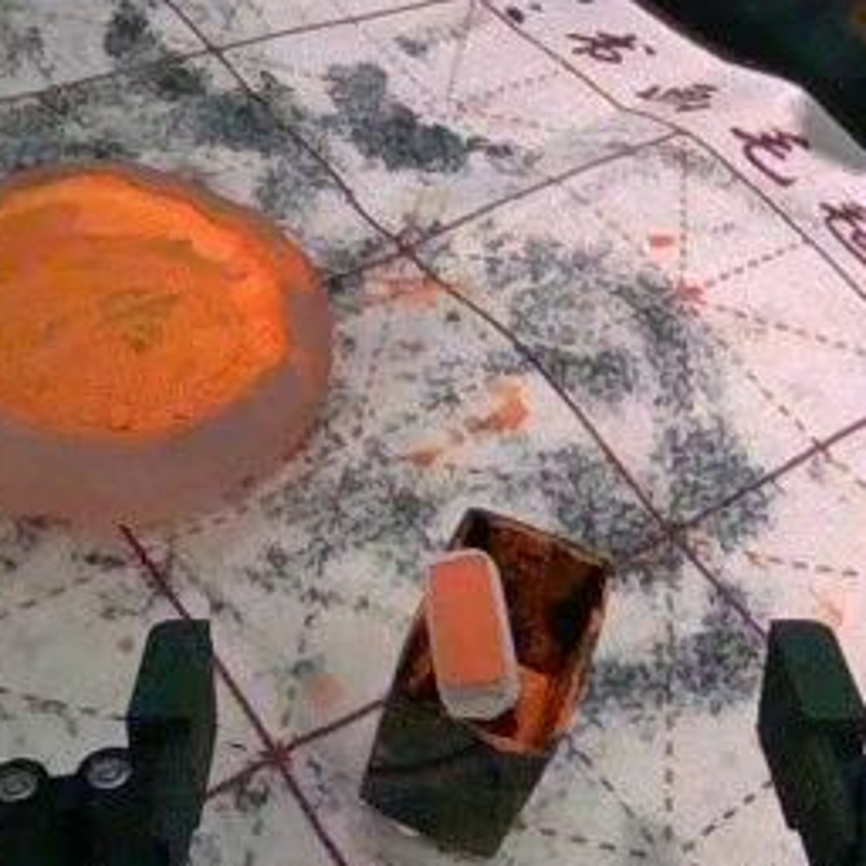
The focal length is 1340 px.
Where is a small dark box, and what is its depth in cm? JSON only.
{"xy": [454, 772], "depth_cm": 20.5}
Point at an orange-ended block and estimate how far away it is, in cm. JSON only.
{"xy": [468, 630], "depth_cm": 18.0}
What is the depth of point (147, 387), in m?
0.270
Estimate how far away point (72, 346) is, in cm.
27.6
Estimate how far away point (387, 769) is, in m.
0.215
